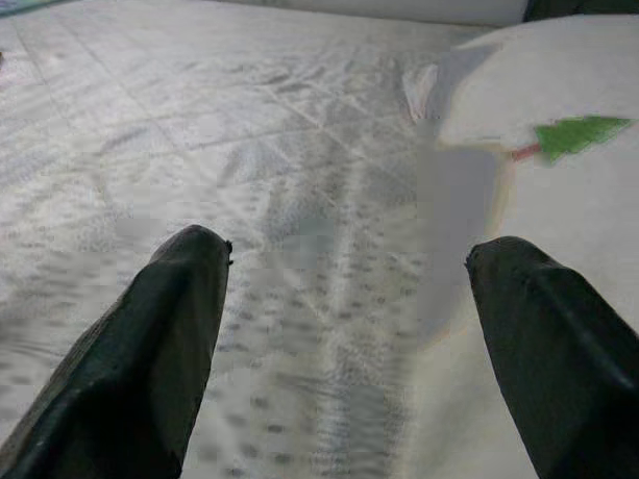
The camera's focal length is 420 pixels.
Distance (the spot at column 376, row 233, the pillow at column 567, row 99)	7.4 inches
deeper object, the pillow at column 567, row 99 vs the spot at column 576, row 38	the spot at column 576, row 38
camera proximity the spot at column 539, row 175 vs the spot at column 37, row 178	the spot at column 539, row 175
